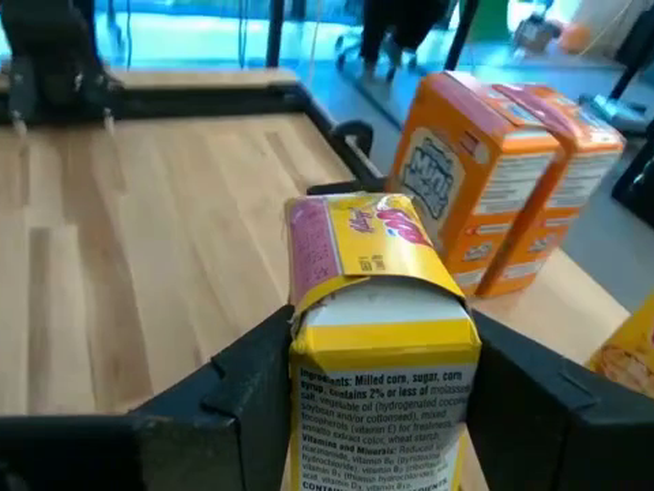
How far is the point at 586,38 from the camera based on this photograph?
424.3cm

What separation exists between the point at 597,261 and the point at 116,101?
84.47 inches

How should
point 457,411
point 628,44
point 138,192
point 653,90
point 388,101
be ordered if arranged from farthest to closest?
point 628,44 → point 653,90 → point 388,101 → point 138,192 → point 457,411

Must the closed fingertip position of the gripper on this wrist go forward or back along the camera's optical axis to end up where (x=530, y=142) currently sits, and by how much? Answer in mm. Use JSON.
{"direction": "forward", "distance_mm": 97}

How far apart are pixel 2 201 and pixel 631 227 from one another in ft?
9.039

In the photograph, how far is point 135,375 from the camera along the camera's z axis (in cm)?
37.1

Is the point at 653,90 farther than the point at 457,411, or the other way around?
the point at 653,90

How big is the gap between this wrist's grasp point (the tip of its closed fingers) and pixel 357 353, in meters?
0.031

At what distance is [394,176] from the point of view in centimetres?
27.9

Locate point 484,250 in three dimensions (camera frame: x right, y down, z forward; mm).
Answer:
(90, 3, 251)

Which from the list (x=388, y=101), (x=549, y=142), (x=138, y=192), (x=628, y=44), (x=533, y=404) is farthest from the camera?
(x=628, y=44)

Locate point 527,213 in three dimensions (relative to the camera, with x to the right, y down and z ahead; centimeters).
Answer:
(11.3, -1.8, 24.6)

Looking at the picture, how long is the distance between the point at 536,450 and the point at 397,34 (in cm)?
340.3

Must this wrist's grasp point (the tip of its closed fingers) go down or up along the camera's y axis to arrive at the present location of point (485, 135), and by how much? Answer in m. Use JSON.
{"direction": "up", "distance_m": 0.070}

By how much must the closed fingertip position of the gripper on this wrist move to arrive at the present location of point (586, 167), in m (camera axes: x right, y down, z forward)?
(0.124, -0.060, 0.120)

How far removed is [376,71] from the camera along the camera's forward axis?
3366 mm

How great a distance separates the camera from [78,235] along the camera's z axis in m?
0.475

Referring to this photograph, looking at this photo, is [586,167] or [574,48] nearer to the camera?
[586,167]

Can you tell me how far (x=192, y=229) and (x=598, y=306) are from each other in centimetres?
40.9

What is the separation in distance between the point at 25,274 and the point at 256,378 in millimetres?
452

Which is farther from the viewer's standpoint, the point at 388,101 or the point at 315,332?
the point at 388,101

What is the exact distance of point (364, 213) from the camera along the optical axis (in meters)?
0.109

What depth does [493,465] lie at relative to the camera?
0.261ft

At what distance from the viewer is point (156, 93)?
28.08 inches

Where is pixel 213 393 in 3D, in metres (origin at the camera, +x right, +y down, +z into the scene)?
(-0.016, 0.021, 0.064)

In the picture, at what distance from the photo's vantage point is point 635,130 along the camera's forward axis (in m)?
2.976

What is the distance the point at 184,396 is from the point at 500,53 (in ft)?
14.975
